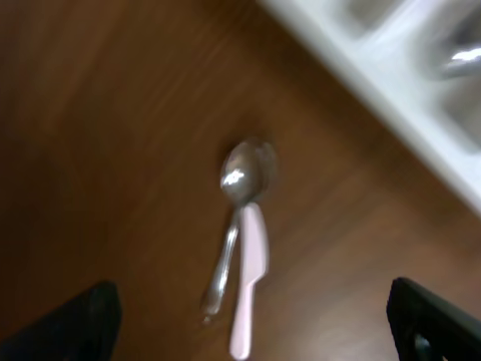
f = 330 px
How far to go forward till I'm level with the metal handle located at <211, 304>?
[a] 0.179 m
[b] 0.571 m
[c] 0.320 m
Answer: [a]
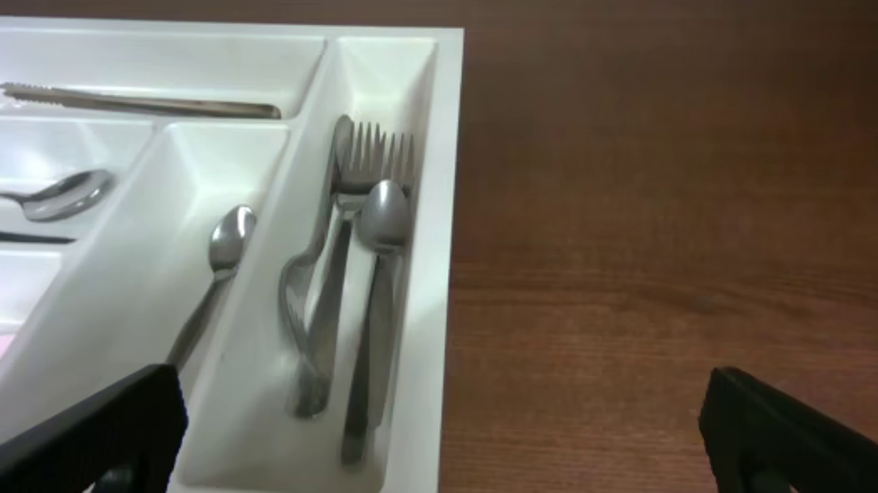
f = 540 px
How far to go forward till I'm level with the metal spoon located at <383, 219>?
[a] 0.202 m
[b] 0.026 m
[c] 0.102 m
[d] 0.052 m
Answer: [a]
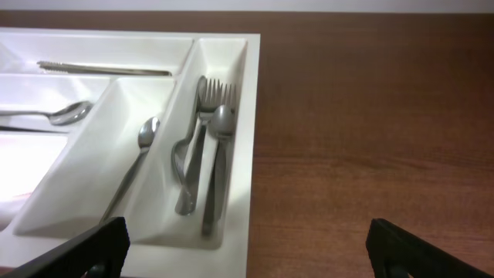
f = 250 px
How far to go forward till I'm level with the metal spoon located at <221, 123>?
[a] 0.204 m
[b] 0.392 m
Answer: [a]
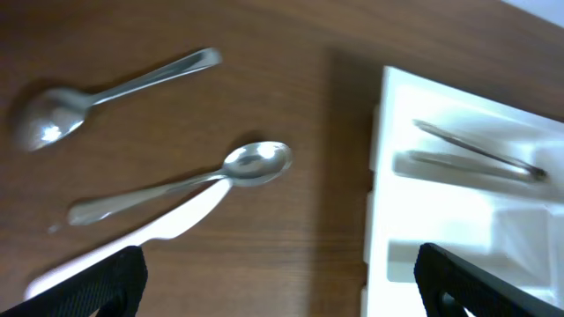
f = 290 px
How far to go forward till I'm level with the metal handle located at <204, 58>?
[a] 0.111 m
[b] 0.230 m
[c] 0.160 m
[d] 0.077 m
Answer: [b]
